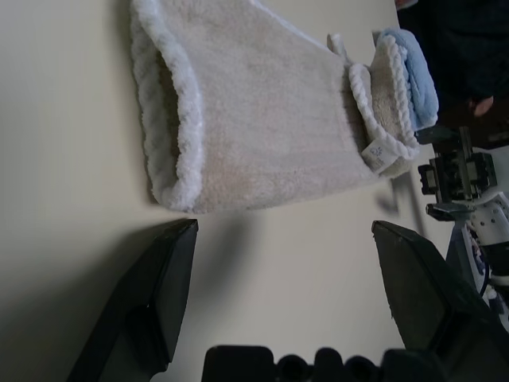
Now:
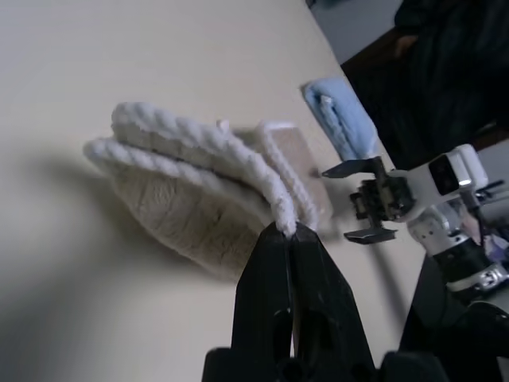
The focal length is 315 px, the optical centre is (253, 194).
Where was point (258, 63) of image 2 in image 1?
out of view
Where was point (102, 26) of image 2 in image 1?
out of view
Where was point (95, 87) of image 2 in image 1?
out of view
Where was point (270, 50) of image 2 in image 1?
out of view
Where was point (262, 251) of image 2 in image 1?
on the gripper
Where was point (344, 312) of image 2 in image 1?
on the gripper
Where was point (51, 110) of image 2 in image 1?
out of view
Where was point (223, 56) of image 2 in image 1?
out of view
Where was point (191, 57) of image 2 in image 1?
out of view
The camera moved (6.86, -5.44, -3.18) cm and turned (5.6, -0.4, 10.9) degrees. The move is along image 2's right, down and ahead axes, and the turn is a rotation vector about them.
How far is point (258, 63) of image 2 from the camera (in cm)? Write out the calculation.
In image 1: out of view, so can't triangulate
Estimated depth ≈ 47.4 cm
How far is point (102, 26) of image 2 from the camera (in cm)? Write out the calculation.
In image 1: out of view, so can't triangulate
Estimated depth ≈ 27.7 cm
